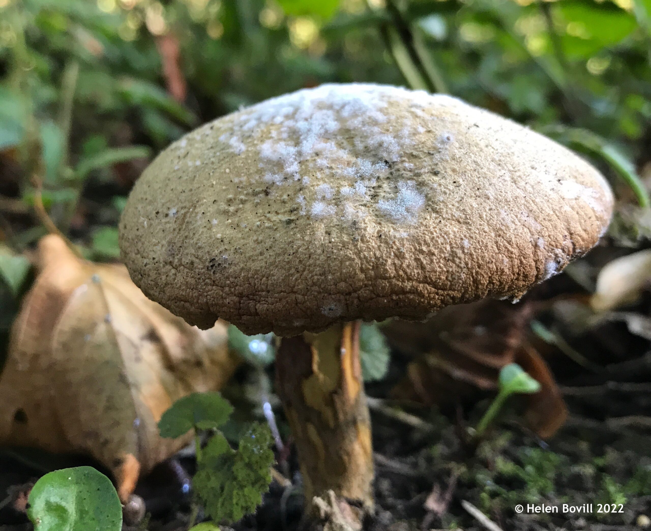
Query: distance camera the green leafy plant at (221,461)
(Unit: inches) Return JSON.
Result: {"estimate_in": 3.6}
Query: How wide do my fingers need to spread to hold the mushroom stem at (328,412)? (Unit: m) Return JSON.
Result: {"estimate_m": 0.014}
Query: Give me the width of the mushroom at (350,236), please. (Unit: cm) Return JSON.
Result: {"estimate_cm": 6.4}
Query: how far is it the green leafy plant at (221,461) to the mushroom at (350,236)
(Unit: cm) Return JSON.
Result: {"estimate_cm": 4.3}
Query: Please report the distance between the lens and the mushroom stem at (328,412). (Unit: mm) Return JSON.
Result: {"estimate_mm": 101}
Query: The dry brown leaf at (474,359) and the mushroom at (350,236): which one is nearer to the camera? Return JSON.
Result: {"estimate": "mushroom"}
